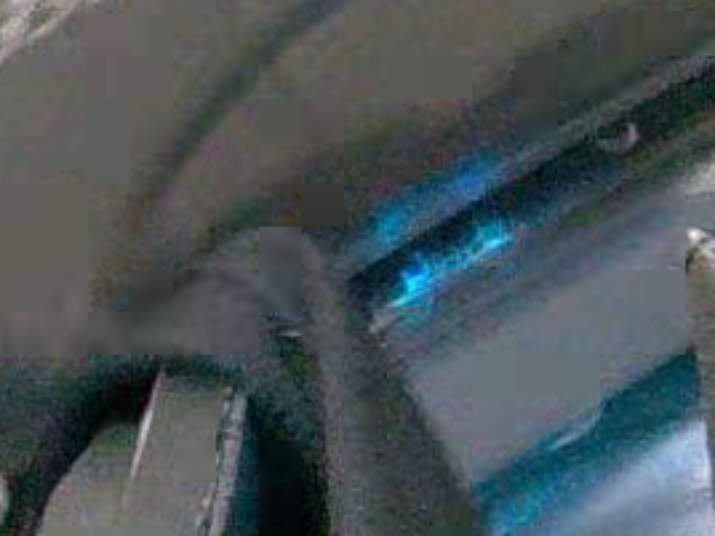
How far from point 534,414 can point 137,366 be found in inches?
13.34

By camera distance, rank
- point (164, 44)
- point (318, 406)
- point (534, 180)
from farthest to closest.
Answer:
point (534, 180) > point (164, 44) > point (318, 406)

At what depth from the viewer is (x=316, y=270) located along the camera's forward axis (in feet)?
0.350

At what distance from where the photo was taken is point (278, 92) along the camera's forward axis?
36.7 cm

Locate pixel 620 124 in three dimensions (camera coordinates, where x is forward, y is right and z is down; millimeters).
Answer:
(404, 99, -55)

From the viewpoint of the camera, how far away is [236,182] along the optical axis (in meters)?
0.372

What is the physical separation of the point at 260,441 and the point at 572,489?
1.335 feet

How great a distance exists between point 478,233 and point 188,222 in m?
0.105

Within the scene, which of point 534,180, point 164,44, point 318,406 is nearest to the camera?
point 318,406

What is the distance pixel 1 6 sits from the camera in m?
0.326

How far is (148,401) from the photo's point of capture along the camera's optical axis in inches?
3.43

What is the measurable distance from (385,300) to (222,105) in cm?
9.1

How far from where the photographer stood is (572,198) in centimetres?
40.0

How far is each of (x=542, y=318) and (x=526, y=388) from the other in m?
0.028

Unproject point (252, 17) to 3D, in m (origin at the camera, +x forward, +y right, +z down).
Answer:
(0.354, -0.035, -0.084)

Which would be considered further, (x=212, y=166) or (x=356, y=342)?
(x=212, y=166)

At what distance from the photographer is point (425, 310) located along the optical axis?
1.286 feet

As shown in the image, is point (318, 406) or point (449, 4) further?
point (449, 4)

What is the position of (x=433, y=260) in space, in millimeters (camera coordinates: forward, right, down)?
(394, 28, -4)

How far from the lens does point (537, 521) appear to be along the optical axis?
18.84 inches

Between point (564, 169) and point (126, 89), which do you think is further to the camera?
point (564, 169)

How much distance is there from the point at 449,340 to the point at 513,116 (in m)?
0.085

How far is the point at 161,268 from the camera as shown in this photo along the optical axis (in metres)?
0.374
